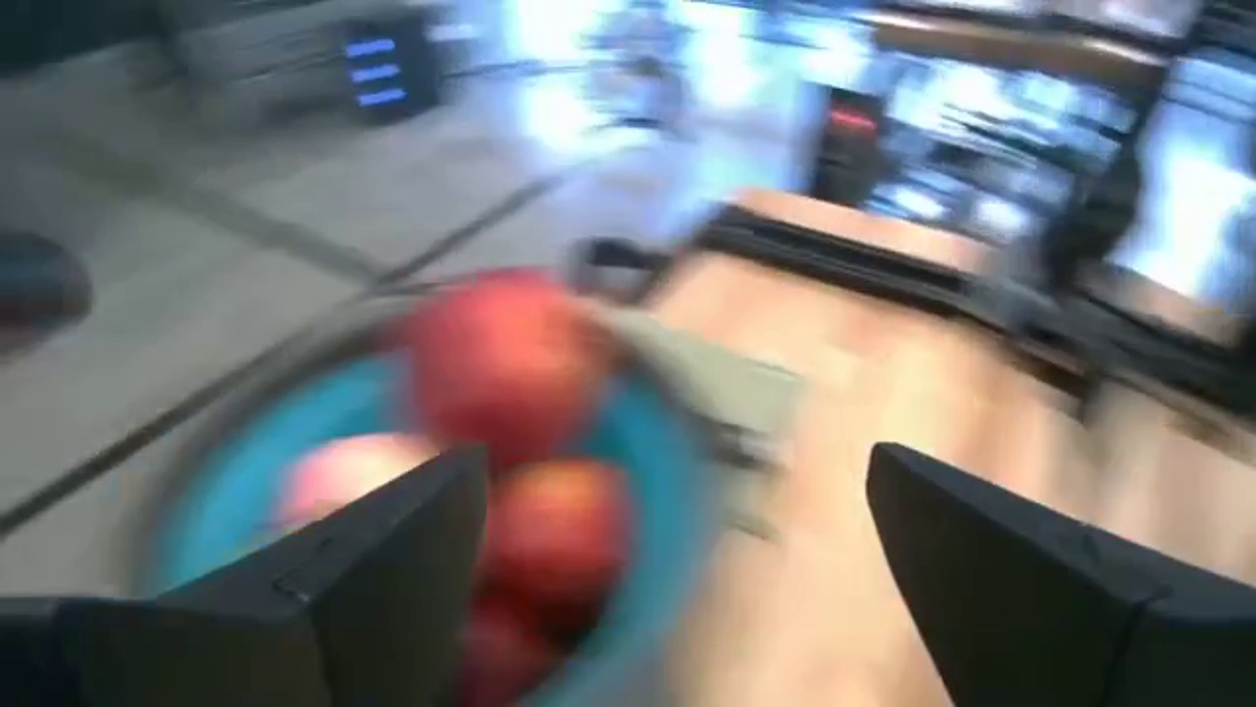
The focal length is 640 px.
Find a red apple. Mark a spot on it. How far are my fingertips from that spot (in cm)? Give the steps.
Where the fingertips would meet: pixel (691, 471), depth ≈ 11.0 cm
Red apple: pixel (507, 346), depth ≈ 22.0 cm
Forward = object depth - fingertip depth = 22.0 - 11.0 = 11.0 cm
Right of the fingertips ≈ -5.3 cm
Down from the fingertips ≈ -2.4 cm
Distance = sqrt(forward^2 + right^2 + down^2) = sqrt(11.0^2 + (-5.3)^2 + (-2.4)^2) = 12.4 cm
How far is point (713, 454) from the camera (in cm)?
24.0
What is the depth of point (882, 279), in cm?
69.1
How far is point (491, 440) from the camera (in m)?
0.22
